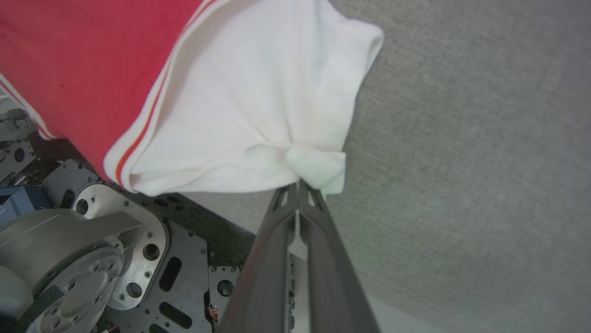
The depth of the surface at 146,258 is 0.35 metres.
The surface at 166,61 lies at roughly 0.12 metres from the camera.
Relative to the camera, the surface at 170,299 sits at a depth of 0.36 metres.
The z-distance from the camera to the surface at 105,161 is 0.14 metres.
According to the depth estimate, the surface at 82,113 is 0.14 metres from the camera.
